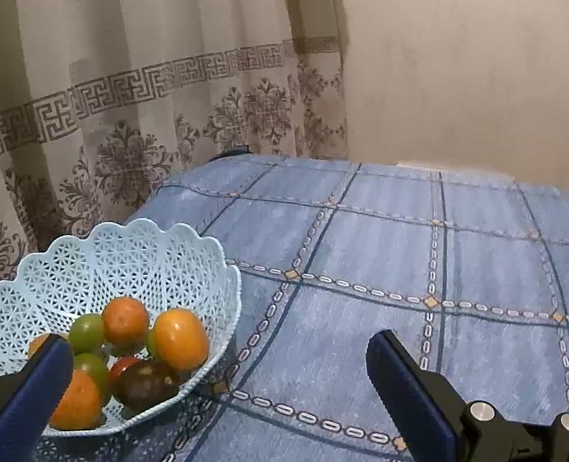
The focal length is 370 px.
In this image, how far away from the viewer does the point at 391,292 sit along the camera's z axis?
0.989 ft

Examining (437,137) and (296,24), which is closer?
(296,24)

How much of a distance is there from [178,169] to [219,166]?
0.07 meters

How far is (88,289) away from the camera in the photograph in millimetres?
297

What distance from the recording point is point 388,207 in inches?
16.61

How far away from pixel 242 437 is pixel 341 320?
0.12 meters

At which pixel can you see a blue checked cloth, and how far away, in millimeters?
(429,290), 299 millimeters

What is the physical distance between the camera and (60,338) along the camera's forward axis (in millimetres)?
86

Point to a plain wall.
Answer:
(518, 48)

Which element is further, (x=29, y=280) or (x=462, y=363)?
(x=29, y=280)

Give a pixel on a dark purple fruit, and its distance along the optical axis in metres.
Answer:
[143,383], 0.186 metres

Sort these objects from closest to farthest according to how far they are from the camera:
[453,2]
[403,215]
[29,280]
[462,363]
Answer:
1. [462,363]
2. [29,280]
3. [403,215]
4. [453,2]

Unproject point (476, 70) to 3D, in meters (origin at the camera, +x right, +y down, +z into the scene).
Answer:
(0.592, -0.465, 0.901)

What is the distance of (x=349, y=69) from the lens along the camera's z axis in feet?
3.49

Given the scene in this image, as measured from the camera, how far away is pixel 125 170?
0.50 m

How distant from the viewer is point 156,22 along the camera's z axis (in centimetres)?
43.9

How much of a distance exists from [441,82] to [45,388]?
3.794ft

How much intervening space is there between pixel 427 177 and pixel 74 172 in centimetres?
46.1

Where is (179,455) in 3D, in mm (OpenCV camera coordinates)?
(-57, 137, 183)

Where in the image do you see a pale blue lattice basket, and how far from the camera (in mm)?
(127, 255), 313 mm

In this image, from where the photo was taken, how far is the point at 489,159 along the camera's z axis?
3.315ft
